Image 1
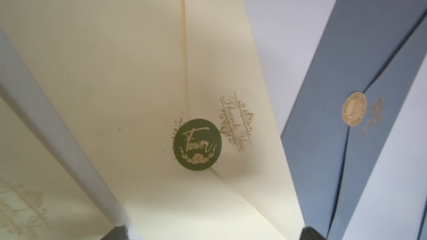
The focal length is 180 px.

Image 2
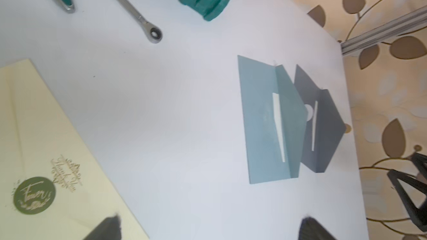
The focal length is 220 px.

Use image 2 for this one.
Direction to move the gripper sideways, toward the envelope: left.
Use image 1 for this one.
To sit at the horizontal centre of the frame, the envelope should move right.
